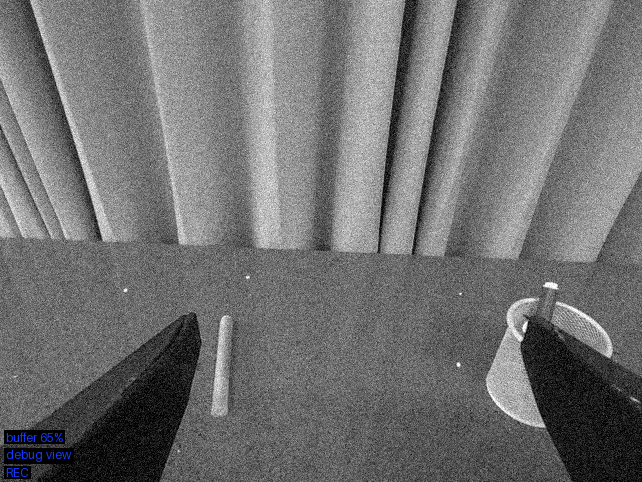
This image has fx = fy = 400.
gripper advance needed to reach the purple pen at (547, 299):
9 in
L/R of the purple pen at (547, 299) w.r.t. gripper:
Right
